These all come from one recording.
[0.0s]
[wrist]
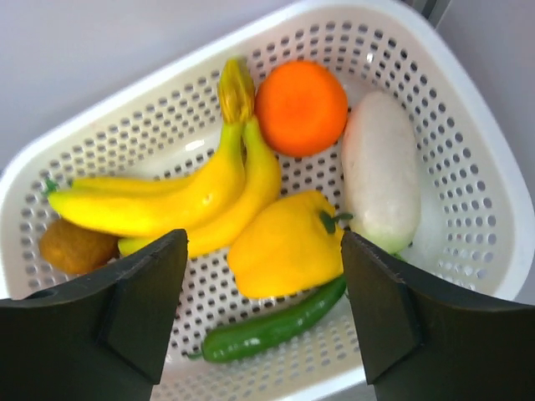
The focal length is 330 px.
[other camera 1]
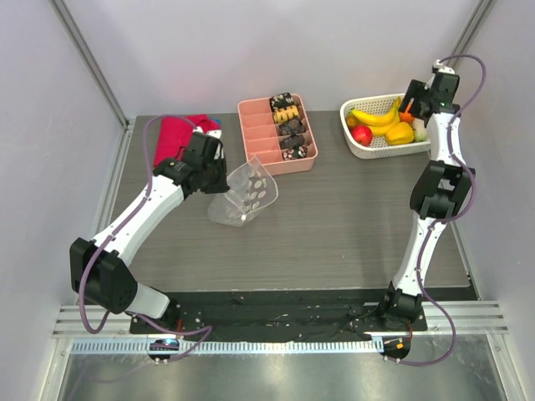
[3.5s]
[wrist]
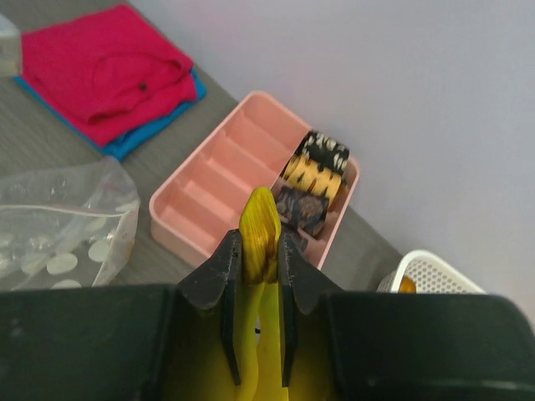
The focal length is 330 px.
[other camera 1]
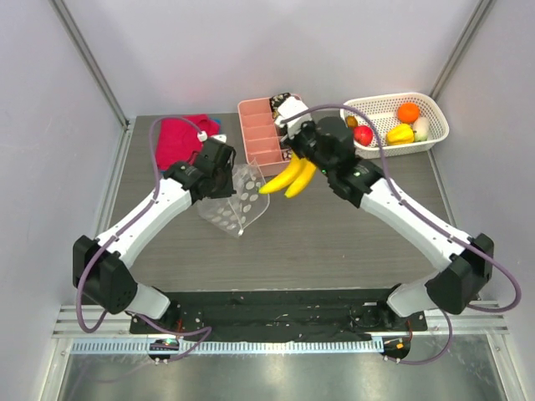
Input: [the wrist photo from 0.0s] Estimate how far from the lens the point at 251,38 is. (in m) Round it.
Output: 0.23 metres
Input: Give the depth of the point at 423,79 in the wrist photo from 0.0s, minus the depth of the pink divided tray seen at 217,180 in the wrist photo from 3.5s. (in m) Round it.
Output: -0.26 metres
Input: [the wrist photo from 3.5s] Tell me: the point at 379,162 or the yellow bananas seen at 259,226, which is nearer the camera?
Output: the yellow bananas seen at 259,226
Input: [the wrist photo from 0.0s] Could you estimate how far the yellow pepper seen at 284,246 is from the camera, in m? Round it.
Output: 0.22 metres
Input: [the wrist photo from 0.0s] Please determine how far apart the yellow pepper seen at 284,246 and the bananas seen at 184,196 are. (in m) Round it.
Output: 0.08 metres
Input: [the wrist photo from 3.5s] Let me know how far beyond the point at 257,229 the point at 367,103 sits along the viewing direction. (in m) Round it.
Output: 0.37 metres
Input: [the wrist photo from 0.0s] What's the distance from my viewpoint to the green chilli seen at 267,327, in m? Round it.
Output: 0.26 metres
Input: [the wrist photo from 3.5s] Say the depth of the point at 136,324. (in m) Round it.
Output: 0.03 metres
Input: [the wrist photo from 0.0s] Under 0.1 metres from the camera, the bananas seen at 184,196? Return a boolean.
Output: false
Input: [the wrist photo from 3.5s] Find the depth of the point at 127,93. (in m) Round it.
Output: 0.51 metres
